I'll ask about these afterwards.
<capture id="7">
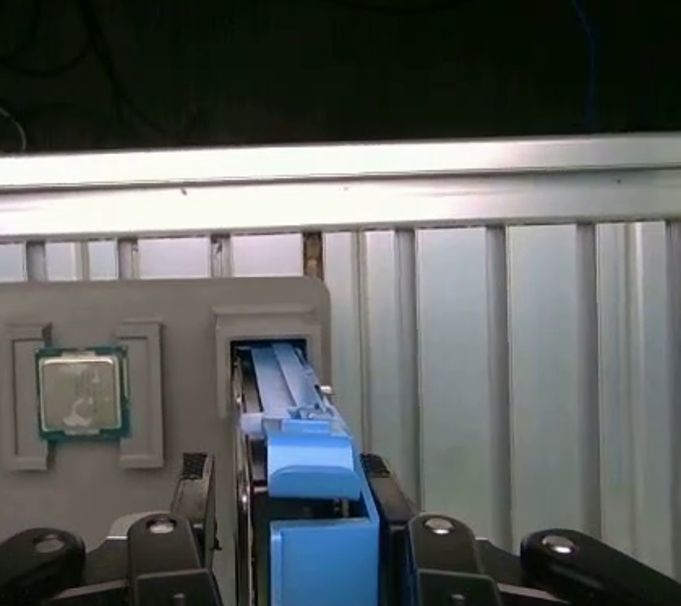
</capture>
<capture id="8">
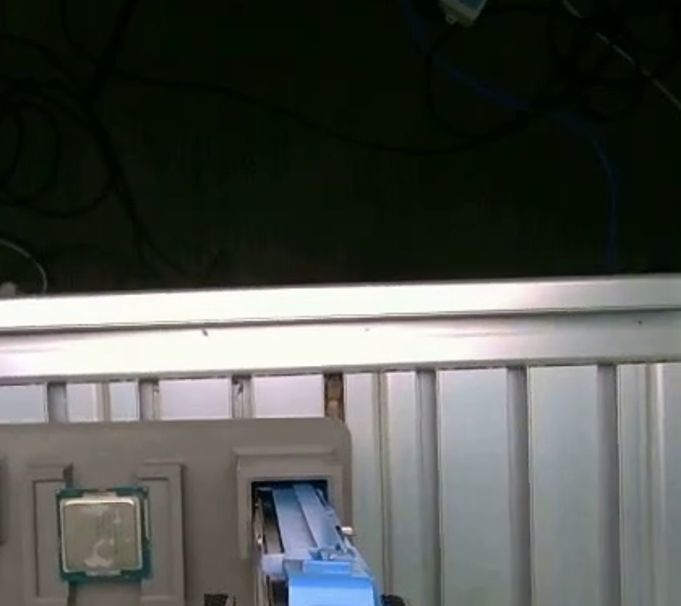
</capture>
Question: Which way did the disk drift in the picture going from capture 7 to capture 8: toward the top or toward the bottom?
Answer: Toward the bottom.

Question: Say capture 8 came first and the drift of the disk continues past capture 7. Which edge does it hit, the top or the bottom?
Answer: The top.

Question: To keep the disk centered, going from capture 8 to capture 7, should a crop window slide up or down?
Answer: Up.

